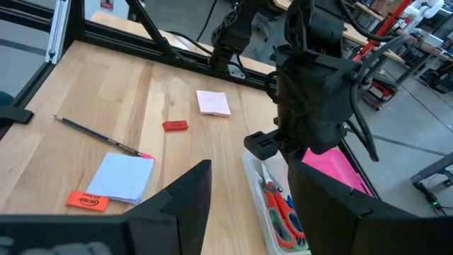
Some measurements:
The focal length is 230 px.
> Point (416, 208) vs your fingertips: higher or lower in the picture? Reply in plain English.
In the picture, point (416, 208) appears lower than the fingertips.
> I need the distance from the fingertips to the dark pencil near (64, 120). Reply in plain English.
Straight-line range from the fingertips to the dark pencil near (64, 120): 38.9 cm.
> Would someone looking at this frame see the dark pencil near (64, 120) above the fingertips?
Yes.
